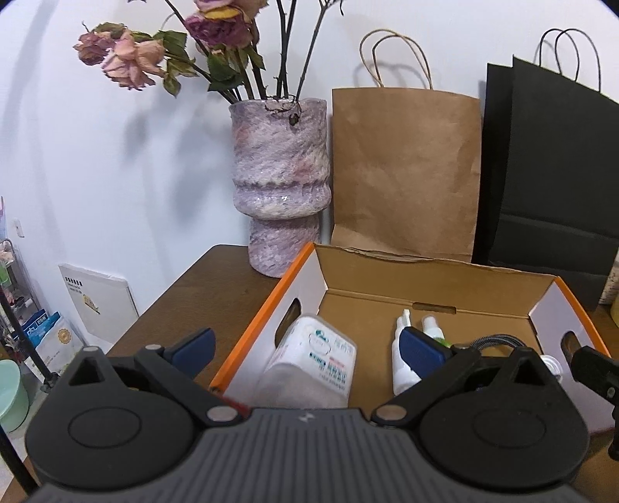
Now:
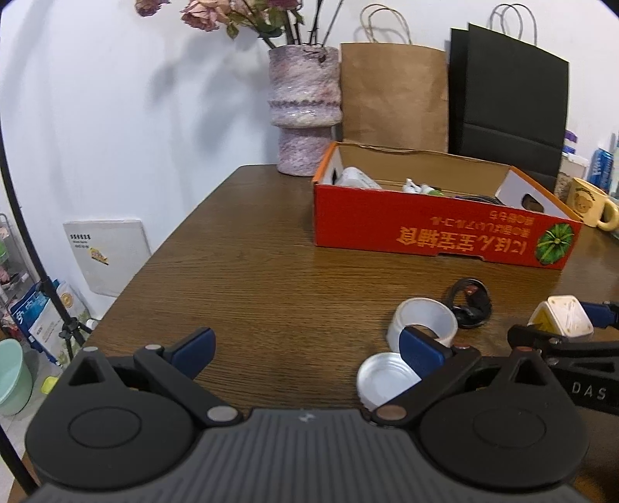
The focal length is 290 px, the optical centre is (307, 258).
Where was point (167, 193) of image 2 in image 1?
[147, 259]
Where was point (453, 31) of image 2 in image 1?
[490, 68]
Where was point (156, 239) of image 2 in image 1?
[141, 301]
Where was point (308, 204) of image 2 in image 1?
hidden
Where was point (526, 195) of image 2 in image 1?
[567, 334]
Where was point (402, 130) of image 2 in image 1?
[412, 219]
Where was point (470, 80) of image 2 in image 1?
[514, 147]
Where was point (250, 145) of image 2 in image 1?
[229, 218]
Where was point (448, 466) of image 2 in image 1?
on the gripper
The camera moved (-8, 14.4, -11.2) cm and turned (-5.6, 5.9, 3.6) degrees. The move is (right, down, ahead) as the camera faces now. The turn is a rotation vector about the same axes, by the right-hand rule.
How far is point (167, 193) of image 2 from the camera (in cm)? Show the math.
In image 1: (147, 259)
Lens distortion: too large to triangulate
Depth by eye ≈ 70.0 cm
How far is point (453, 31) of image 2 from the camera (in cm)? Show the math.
In image 1: (490, 68)
Lens distortion: too large to triangulate
Depth by eye ≈ 38.4 cm
